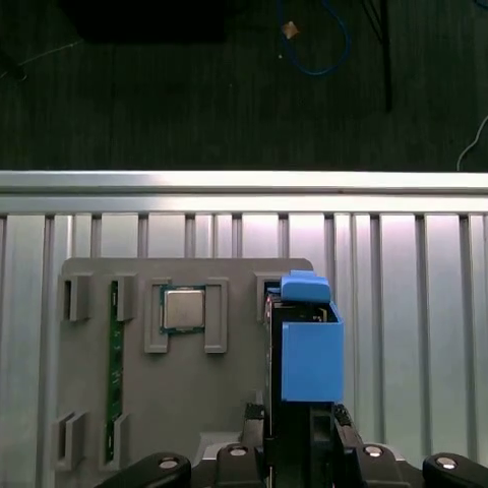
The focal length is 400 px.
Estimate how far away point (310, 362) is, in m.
0.125
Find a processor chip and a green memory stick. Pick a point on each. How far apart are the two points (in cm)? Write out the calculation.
Processor chip: pixel (183, 307), depth: about 31.9 cm
Green memory stick: pixel (113, 356), depth: about 30.5 cm
Offset in the image plane: about 6.2 cm
Depth offset = 31.9 - 30.5 = 1.4 cm
Straight-line distance = sqrt(offset in the image plane^2 + depth offset^2) = sqrt(6.2^2 + 1.4^2) = 6.4 cm
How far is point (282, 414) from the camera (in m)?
0.129
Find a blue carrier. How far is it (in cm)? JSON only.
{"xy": [308, 350], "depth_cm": 12.5}
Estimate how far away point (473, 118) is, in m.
1.238
